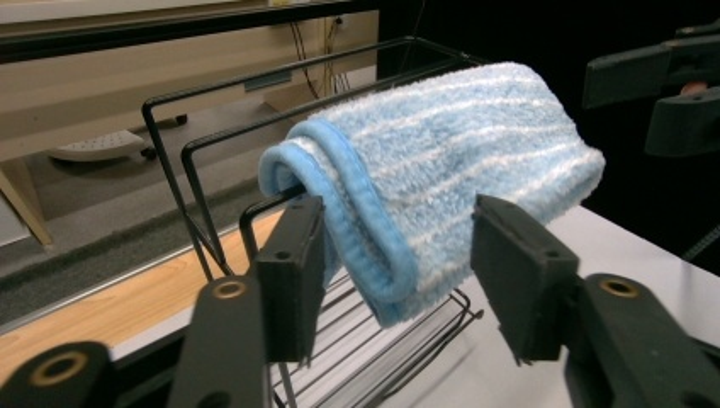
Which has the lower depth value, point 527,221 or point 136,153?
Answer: Point 527,221.
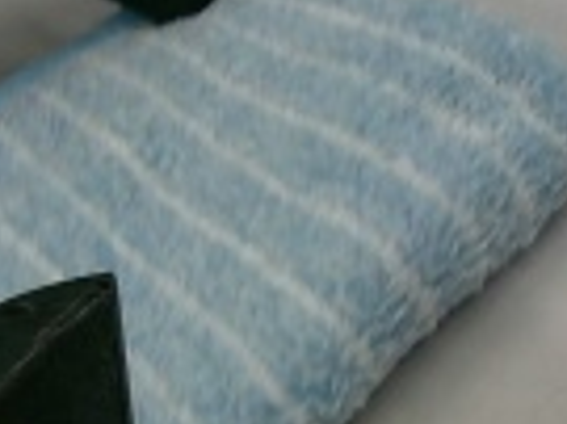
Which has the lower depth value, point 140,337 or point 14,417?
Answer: Point 14,417.
